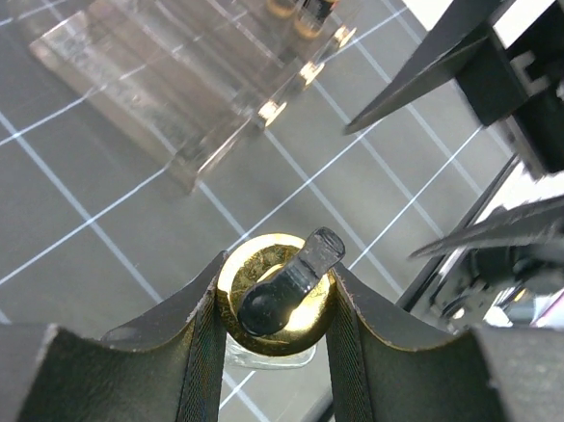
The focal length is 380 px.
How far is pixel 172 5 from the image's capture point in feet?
1.488

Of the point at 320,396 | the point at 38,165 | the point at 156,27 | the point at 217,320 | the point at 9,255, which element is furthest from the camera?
the point at 156,27

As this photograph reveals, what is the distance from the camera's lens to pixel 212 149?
42.1 cm

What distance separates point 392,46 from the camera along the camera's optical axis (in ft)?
1.841

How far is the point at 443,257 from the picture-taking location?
495mm

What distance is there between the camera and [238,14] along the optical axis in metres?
0.484

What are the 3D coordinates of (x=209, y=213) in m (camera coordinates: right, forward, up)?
(-0.077, 0.404, -0.003)

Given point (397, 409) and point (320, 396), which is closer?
point (397, 409)

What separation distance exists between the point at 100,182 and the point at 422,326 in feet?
1.203

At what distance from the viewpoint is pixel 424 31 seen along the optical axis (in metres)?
0.595

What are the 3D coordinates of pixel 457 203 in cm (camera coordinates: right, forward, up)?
(24.5, 52.5, 1.0)

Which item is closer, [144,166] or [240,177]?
[144,166]

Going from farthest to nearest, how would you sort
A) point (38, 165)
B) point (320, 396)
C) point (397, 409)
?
point (320, 396) > point (38, 165) > point (397, 409)

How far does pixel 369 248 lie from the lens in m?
0.460

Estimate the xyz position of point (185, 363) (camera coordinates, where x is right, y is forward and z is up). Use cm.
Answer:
(-1.9, 7.3, -3.0)

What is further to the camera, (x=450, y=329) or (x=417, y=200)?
(x=417, y=200)

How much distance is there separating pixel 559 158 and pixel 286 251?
17.2cm

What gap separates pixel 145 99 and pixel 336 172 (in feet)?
0.777

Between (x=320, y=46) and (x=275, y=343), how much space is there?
1.545 ft

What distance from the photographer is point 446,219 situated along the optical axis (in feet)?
1.681

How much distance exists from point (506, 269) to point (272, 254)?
430 millimetres

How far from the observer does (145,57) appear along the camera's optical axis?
418 mm

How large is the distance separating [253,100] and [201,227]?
16.9 cm
